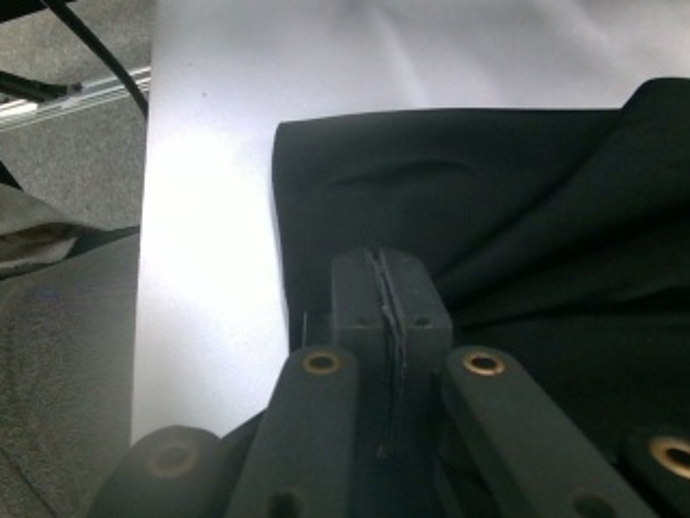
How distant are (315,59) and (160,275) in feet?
0.30

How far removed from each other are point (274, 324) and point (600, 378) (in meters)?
0.07

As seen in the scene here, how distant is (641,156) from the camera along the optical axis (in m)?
0.12

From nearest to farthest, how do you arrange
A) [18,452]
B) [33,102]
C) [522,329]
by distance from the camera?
1. [522,329]
2. [18,452]
3. [33,102]

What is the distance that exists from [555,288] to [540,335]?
1.2 centimetres

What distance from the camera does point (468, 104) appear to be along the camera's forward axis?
5.49 inches

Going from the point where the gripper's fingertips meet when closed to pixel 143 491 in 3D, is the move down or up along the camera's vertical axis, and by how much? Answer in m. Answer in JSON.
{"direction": "down", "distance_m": 0.020}

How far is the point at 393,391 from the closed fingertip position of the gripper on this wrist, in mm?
37

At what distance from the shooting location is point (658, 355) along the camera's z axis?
3.94 inches

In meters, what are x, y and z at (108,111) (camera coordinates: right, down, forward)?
(-0.581, -0.364, 1.131)

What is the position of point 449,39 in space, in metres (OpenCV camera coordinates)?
(0.036, -0.075, 0.161)

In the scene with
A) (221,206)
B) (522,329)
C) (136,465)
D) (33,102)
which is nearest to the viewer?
(136,465)

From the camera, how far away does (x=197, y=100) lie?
16.3cm

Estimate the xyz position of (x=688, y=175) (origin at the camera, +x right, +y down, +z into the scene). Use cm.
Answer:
(8.2, -2.0, 11.3)

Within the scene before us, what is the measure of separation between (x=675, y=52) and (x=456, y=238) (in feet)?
0.31

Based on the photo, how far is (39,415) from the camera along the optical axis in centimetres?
22.0

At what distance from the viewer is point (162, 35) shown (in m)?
0.18

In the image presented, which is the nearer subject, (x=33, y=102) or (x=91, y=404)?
(x=91, y=404)

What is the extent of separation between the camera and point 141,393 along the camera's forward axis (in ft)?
0.39

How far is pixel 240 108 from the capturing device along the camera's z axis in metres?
0.16

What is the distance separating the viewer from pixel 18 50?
1276 mm

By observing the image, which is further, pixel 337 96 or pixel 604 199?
pixel 337 96

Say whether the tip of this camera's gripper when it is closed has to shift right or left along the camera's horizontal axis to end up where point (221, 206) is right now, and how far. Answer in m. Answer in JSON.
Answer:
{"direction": "left", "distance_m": 0.043}

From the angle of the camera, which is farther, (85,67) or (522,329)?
(85,67)

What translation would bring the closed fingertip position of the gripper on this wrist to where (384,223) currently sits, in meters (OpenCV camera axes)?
(0.005, -0.016, 0.012)

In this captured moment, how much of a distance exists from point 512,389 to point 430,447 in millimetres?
23

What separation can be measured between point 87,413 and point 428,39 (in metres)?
0.22
